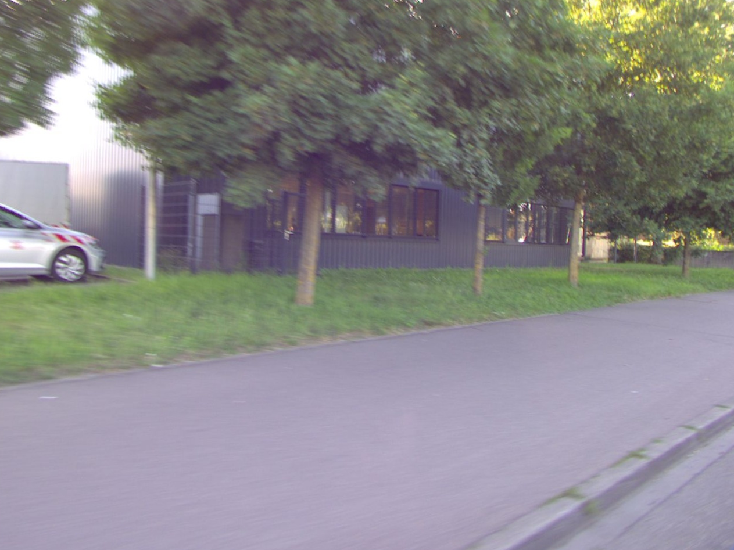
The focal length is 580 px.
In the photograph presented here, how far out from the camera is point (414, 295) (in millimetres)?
10956

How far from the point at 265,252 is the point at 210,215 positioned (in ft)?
5.31

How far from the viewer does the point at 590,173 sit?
14.5 m

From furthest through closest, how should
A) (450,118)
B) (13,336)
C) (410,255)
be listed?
(410,255) → (450,118) → (13,336)

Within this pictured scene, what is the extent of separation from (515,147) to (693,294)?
8264mm

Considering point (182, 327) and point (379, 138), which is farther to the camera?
point (182, 327)

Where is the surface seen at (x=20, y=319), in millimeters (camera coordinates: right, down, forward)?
(-3872, 485, 6112)

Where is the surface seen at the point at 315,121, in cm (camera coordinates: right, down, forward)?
(-57, -162, 624)

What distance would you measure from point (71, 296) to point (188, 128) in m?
2.96

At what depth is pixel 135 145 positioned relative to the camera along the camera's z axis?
624 centimetres

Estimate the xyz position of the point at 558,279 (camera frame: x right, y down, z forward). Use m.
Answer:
(4.93, 0.10, 15.70)

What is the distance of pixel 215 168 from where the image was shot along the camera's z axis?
709cm

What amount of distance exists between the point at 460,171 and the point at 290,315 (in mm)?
3539

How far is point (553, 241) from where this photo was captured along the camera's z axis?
26.1 meters

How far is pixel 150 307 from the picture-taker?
758cm

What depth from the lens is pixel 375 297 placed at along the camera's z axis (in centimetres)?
1040

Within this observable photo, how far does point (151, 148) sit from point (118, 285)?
2.74 m

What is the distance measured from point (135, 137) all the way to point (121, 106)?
996 millimetres

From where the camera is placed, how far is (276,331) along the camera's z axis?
23.7 feet

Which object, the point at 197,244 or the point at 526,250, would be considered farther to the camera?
the point at 526,250

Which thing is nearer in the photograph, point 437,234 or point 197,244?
point 197,244

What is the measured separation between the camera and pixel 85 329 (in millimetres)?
6034

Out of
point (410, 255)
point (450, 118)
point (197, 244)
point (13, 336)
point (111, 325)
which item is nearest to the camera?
point (13, 336)
